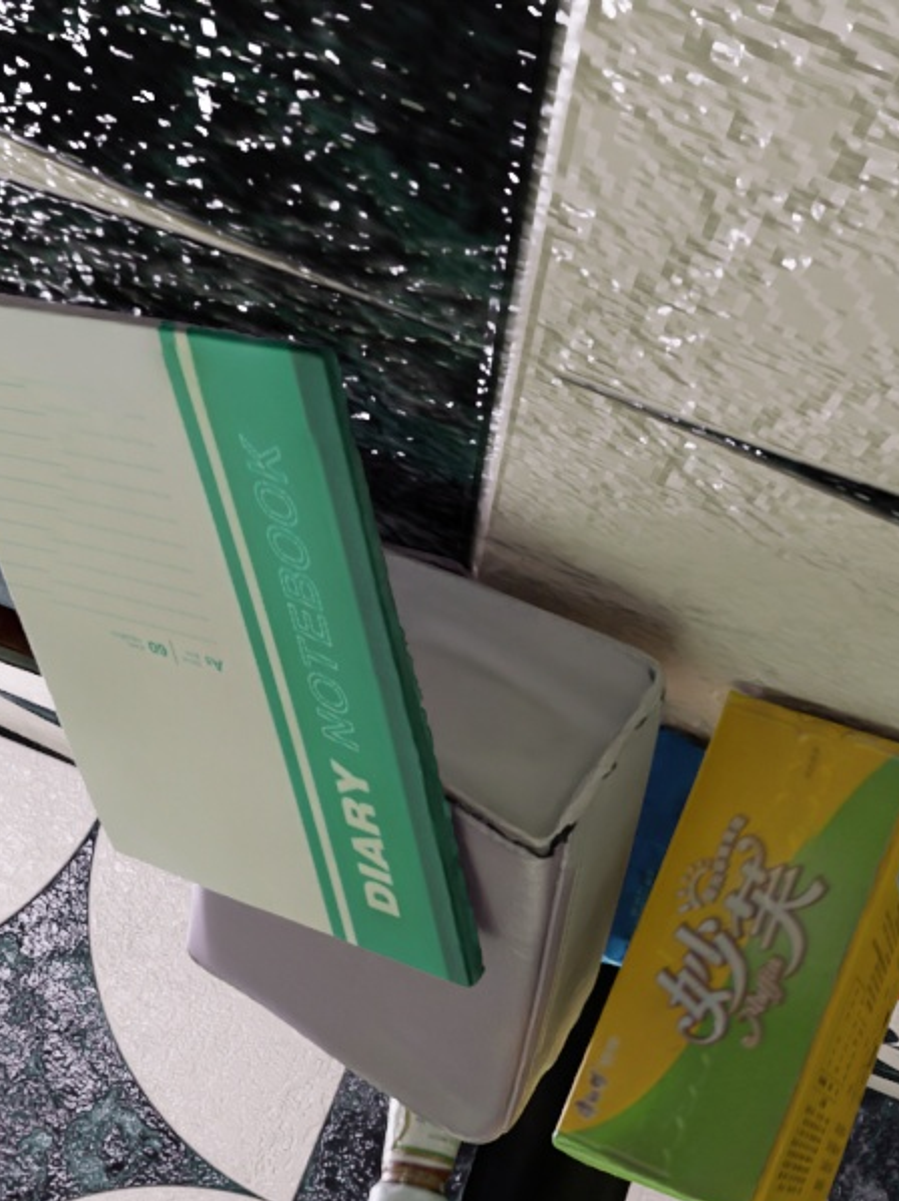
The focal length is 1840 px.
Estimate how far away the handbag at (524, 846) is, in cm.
61.6
